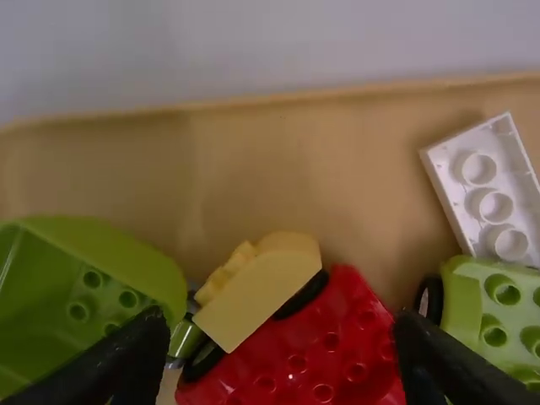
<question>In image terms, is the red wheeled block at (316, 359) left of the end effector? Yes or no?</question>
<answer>no</answer>
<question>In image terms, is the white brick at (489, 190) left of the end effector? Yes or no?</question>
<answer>no</answer>
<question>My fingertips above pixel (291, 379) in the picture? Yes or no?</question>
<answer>yes</answer>
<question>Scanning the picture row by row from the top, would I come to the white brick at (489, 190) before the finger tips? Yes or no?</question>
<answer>yes</answer>
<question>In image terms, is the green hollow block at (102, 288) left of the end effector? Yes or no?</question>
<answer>yes</answer>
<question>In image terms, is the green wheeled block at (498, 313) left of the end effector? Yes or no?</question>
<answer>no</answer>
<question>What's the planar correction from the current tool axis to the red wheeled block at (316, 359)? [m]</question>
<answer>right by 0.014, then down by 0.033</answer>
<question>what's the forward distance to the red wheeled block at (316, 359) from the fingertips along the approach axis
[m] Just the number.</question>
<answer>0.015</answer>
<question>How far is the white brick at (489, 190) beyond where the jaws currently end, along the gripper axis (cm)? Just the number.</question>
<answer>4.2</answer>
